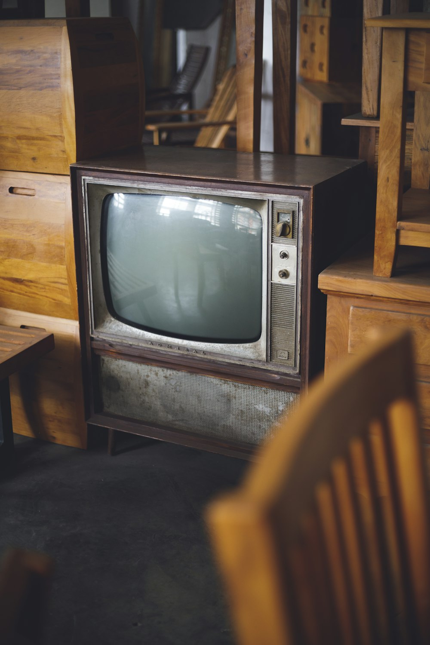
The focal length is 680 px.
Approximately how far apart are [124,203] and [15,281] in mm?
548

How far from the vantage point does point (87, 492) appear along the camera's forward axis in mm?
2098

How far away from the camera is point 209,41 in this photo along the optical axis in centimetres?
736

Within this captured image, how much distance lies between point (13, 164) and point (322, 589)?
6.08ft

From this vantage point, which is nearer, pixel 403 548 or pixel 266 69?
pixel 403 548

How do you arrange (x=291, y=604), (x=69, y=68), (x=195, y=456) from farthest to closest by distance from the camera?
1. (x=195, y=456)
2. (x=69, y=68)
3. (x=291, y=604)

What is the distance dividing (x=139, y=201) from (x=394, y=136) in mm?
719

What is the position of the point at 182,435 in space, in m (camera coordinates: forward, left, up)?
(2.07, 0.10, -0.34)

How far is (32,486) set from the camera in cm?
214

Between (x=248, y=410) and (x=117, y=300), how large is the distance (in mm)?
515

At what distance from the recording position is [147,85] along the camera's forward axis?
7.68 m

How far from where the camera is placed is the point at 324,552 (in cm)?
59

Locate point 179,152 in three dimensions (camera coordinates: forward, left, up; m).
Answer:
(2.21, 0.12, 0.55)

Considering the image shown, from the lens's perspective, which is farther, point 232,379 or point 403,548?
point 232,379

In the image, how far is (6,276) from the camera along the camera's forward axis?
226 centimetres

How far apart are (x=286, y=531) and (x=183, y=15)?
7407 mm

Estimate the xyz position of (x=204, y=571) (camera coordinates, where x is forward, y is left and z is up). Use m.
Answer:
(1.75, 0.03, -0.64)

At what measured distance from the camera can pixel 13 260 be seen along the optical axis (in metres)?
2.23

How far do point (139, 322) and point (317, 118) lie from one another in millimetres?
1799

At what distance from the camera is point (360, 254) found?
1.85 m

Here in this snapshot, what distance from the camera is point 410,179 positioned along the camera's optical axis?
202cm

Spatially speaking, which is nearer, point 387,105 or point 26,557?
point 26,557

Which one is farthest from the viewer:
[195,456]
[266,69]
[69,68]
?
[266,69]
